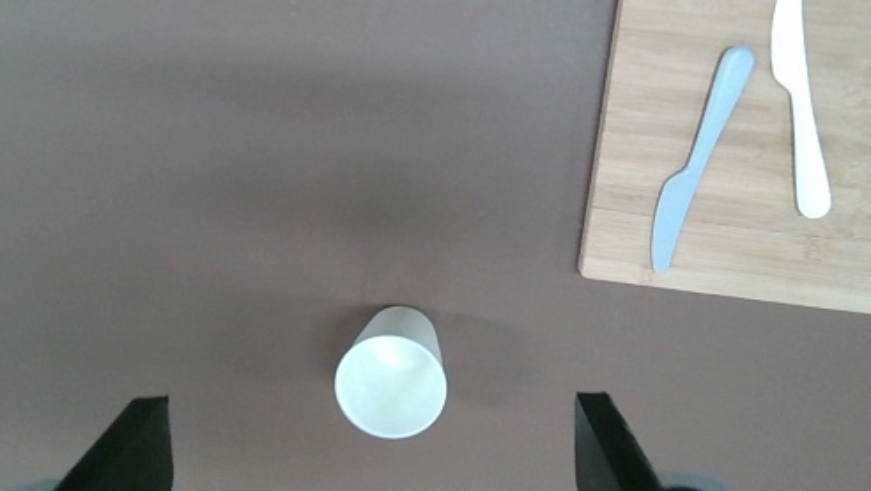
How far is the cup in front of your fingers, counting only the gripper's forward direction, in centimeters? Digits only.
34.0
